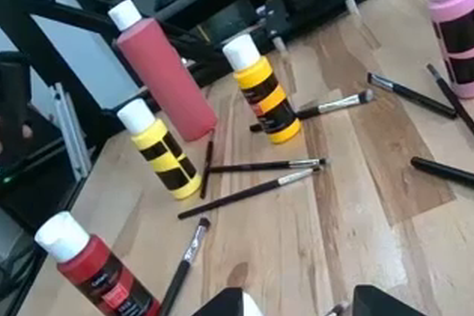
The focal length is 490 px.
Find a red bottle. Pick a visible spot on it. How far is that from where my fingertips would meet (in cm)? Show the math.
Where the fingertips would meet: pixel (307, 303), depth: about 10.9 cm
Red bottle: pixel (145, 45), depth: about 51.5 cm
Ahead = object depth - fingertip depth = 51.5 - 10.9 = 40.6 cm
Right of the fingertips: about -13.2 cm
Down from the fingertips: about -20.3 cm
Total distance = sqrt(ahead^2 + right^2 + down^2) = sqrt(40.6^2 + (-13.2)^2 + (-20.3)^2) = 47.3 cm
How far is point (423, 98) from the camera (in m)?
0.391
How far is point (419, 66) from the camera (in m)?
0.443
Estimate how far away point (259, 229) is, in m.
0.378
